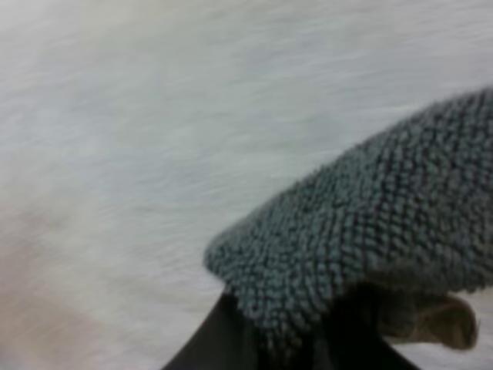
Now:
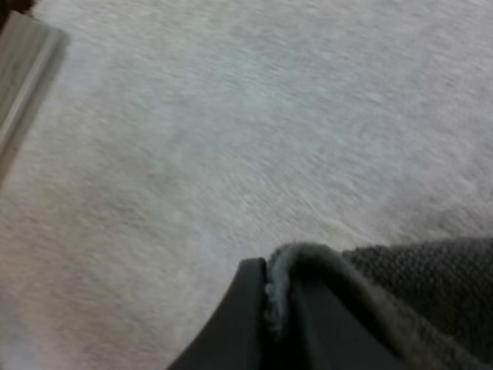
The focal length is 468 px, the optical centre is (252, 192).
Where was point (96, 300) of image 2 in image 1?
[51, 312]
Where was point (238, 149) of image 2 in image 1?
[98, 176]
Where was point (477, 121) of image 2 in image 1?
[204, 104]
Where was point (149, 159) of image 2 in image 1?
[52, 206]
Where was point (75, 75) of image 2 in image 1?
out of view
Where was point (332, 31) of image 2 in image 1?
[123, 79]
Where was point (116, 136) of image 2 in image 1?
[30, 199]
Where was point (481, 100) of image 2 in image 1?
[203, 91]
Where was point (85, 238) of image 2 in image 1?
[33, 276]
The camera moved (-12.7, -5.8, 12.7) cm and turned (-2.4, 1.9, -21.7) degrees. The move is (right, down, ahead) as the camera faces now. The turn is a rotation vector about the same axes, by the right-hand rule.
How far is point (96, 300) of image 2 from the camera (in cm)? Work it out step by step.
In image 1: (51, 312)
Lens distortion: small
With the camera's turn undone = (51, 312) rotated by (2.4, -1.9, 21.7) degrees = (7, 207)
Disparity in y = 207 − 300 = -93 px
Pixels from centre = 207 − 192 = 15 px
Depth = (focal length × move down − pixels from centre × move ahead) ÷ disparity = (468 × (-5.8) − 15 × 12.7) ÷ (-93) = (-2714.4 − 190.5) ÷ (-93) = -2904.9 ÷ (-93) = 31.2 cm
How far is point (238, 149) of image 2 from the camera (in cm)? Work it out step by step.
In image 1: (98, 176)
Lens distortion: small
With the camera's turn undone = (98, 176) rotated by (2.4, -1.9, 21.7) degrees = (101, 97)
Disparity in x = 101 − 238 = -137 px
Pixels from centre = 101 − 252 = -151 px
Depth = (focal length × move right − pixels from centre × move ahead) ÷ disparity = (468 × (-12.7) − (-151) × 12.7) ÷ (-137) = (-5943.6 − (-1917.7)) ÷ (-137) = -4025.9 ÷ (-137) = 29.4 cm
